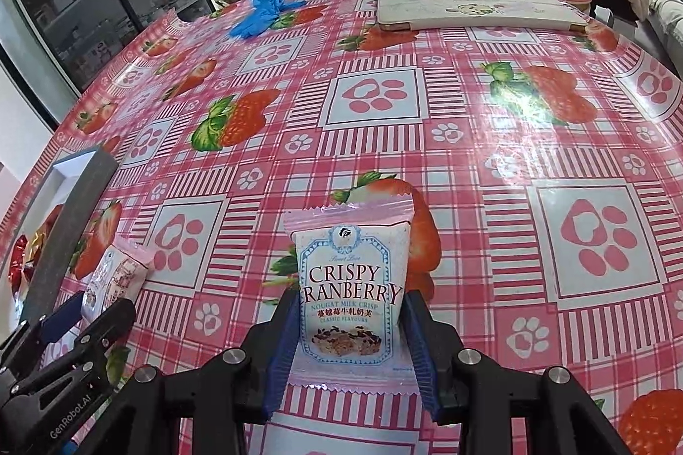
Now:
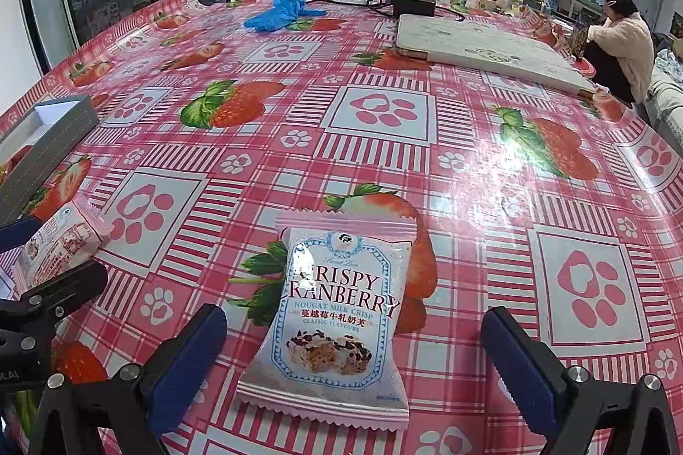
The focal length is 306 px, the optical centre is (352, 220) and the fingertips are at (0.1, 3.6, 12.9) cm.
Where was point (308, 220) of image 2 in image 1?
[312, 221]
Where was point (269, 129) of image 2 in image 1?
[273, 139]
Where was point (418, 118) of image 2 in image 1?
[409, 95]
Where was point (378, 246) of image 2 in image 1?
[376, 235]
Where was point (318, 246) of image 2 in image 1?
[322, 247]
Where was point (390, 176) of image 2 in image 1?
[388, 160]
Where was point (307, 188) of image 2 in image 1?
[315, 189]
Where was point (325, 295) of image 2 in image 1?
[335, 293]
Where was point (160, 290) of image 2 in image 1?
[207, 305]
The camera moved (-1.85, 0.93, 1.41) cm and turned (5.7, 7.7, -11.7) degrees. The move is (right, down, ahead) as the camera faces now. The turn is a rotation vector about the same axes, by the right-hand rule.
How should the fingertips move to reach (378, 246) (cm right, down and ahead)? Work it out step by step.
Match in image 1: (376, 235)
Lens distortion: small
With the camera's turn undone = (376, 235) rotated by (-5.7, -7.7, 11.7) degrees = (328, 266)
Parallax in x = 328 − 378 = -50 px
Pixels from centre = 328 − 352 = -24 px
Depth = (focal length × move right − pixels from centre × move ahead) ÷ parallax = (306 × (-1.85) − (-24) × 1.41) ÷ (-50) = (-566.1 − (-33.84)) ÷ (-50) = -532.26 ÷ (-50) = 10.6 cm
Right of the camera = (x − centre x) × depth ÷ focal length = (378 − 352) × 10.6 ÷ 306 = 0.9 cm
Down from the camera = (y − centre y) × depth ÷ focal length = (246 − 220) × 10.6 ÷ 306 = 0.9 cm
Offset = (right, down, depth) − fingertips = (0.9, 0.9, 10.6) − (0.1, 3.6, 12.9) = (0.8, -2.7, -2.3) cm
Between the fingers? no
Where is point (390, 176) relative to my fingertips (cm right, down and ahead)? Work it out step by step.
Match in image 1: (388, 160)
Lens distortion: small
With the camera's turn undone = (388, 160) rotated by (-5.7, -7.7, 11.7) degrees = (355, 196)
Parallax in x = 355 − 390 = -35 px
Pixels from centre = 355 − 352 = 3 px
Depth = (focal length × move right − pixels from centre × move ahead) ÷ parallax = (306 × (-1.85) − 3 × 1.41) ÷ (-35) = (-566.1 − 4.23) ÷ (-35) = -570.33 ÷ (-35) = 16.3 cm
Right of the camera = (x − centre x) × depth ÷ focal length = (390 − 352) × 16.3 ÷ 306 = 2.0 cm
Down from the camera = (y − centre y) × depth ÷ focal length = (176 − 220) × 16.3 ÷ 306 = -2.3 cm
Offset = (right, down, depth) − fingertips = (2.0, -2.3, 16.3) − (0.1, 3.6, 12.9) = (1.9, -5.9, 3.4) cm
Between the fingers? no
